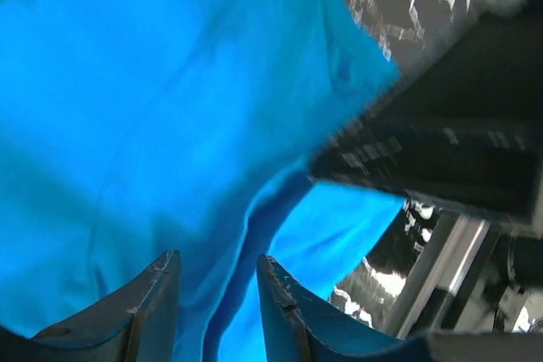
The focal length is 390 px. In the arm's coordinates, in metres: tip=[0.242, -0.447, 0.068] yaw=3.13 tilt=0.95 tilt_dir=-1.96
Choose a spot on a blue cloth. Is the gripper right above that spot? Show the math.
Blue cloth: at (105, 119)
Spot straight below the gripper: (178, 251)
Error right in the picture ≈ -0.036 m
Error up in the picture ≈ 0.059 m
Picture right, in the arm's axes = (cos(yaw), sin(yaw)) = (cos(3.13), sin(3.13)) = (-1.000, 0.012)
Picture up, in the arm's axes = (-sin(yaw), cos(yaw)) = (-0.012, -1.000)
Move = error right · picture right + error up · picture up = -0.036 · (-1.000, 0.012) + 0.059 · (-0.012, -1.000) = (0.035, -0.059) m
Target = tip + move = (0.242, -0.447) + (0.035, -0.059) = (0.277, -0.506) m
Length of the move = √(0.035² + (-0.059)²) = 0.069 m
Lined up (within 0.02 m)? 0.069 ≥ 0.02, so no
